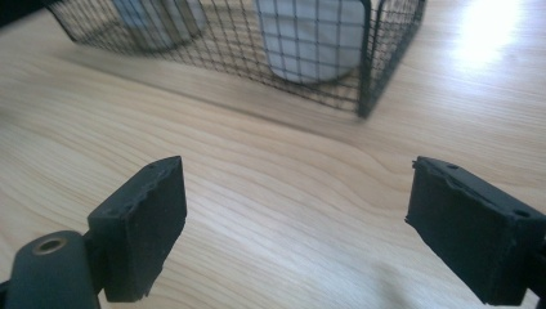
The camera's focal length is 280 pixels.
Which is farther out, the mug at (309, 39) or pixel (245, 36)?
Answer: pixel (245, 36)
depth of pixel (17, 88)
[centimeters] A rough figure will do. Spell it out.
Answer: thirty-one centimetres
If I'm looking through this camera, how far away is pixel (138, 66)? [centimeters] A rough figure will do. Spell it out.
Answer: twenty-nine centimetres
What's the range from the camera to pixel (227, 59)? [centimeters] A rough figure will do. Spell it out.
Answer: twenty-seven centimetres
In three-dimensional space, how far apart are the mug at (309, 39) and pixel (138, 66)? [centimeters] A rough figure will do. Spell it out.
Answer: twenty centimetres
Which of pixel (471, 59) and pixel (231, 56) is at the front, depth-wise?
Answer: pixel (471, 59)
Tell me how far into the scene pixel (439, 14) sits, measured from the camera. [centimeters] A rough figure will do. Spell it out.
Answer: twenty-six centimetres
